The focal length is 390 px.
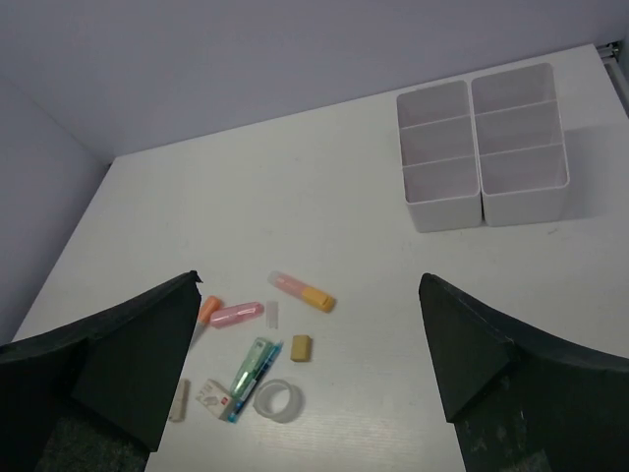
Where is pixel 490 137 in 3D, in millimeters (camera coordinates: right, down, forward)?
(218, -125, 499)

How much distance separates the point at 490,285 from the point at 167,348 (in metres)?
0.438

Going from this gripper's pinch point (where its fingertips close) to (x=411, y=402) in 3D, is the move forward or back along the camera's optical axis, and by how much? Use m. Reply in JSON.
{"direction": "forward", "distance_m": 0.285}

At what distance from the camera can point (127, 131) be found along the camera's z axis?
948 mm

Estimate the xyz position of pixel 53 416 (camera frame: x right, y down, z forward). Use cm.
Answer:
(-5.0, 3.4, 7.0)

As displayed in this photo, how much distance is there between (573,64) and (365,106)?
1.167 feet

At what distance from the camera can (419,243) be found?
1.789 ft

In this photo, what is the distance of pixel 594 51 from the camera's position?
624 mm

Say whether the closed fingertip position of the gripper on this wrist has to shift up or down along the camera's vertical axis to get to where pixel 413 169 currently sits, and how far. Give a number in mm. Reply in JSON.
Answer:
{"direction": "up", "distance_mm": 102}

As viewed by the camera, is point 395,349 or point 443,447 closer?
point 443,447

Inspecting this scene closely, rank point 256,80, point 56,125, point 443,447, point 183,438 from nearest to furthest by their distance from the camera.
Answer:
point 443,447 → point 183,438 → point 256,80 → point 56,125

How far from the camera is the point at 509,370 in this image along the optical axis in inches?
3.06

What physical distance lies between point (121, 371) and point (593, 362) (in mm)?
100

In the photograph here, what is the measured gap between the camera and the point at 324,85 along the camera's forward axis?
0.770m

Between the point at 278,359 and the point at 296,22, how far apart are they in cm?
55.8

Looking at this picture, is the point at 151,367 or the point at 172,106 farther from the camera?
the point at 172,106

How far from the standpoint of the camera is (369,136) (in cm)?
70.7

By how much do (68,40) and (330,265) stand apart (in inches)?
27.09

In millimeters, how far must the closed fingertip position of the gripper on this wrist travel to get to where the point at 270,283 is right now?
462

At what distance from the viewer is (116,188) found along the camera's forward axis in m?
0.938

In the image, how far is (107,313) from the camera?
10.1cm

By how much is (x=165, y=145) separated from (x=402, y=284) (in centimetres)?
73.2

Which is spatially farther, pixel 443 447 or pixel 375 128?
pixel 375 128

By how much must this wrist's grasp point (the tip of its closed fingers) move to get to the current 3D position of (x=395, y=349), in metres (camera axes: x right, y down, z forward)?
(0.095, 0.125, 0.326)

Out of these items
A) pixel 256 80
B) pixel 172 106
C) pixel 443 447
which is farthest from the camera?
pixel 172 106

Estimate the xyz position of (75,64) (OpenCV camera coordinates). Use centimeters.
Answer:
(-51.7, -35.1, 79.4)

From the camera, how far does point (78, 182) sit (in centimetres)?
97.8
